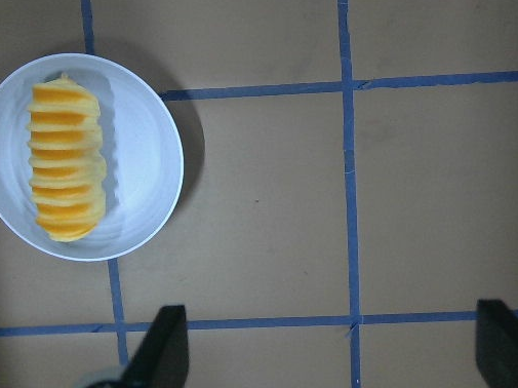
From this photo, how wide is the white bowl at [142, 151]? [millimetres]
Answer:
Approx. 199 millimetres.
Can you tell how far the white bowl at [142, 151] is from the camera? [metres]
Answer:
Approx. 0.474 metres.
